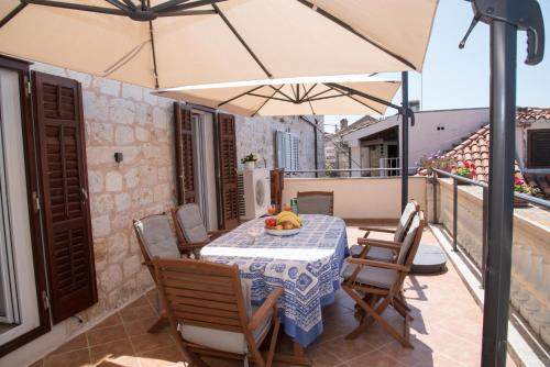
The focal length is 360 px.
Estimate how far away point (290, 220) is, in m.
3.295
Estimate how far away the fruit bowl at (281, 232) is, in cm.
319.8
